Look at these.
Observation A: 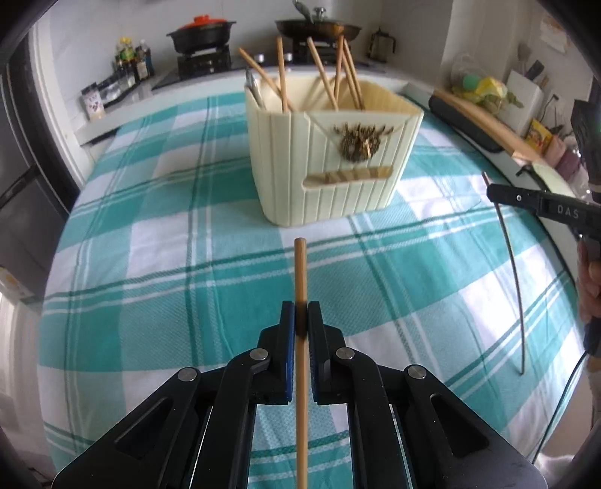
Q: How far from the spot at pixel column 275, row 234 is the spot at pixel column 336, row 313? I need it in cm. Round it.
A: 10
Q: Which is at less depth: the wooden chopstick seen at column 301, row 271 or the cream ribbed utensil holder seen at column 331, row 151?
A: wooden chopstick
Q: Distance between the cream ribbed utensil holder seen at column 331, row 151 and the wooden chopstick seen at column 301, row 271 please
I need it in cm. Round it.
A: 11
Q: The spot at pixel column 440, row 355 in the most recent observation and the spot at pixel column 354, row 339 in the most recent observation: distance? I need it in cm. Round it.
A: 9
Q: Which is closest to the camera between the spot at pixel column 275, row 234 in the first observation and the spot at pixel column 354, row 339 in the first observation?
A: spot at pixel column 354, row 339 in the first observation
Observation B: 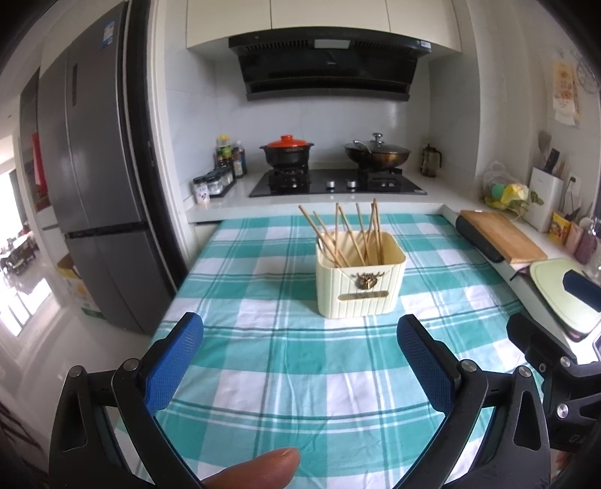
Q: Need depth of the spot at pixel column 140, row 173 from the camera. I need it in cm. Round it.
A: 69
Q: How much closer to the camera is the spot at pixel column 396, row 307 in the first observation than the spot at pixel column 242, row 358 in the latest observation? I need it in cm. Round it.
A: 17
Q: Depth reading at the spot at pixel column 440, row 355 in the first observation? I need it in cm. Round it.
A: 17
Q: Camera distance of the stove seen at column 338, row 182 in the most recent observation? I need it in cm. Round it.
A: 101
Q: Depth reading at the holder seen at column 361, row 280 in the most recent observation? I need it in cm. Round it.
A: 39
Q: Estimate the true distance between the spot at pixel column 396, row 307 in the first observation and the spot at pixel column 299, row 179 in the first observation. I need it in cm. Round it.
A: 14
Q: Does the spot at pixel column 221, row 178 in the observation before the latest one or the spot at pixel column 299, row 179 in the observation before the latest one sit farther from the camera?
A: spot at pixel column 221, row 178 in the observation before the latest one
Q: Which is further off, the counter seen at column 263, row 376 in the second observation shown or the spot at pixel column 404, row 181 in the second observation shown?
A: spot at pixel column 404, row 181 in the second observation shown
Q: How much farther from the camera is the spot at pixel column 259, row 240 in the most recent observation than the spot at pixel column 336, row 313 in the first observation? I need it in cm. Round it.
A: 53
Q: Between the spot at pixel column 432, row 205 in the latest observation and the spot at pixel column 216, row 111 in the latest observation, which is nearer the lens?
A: spot at pixel column 432, row 205 in the latest observation
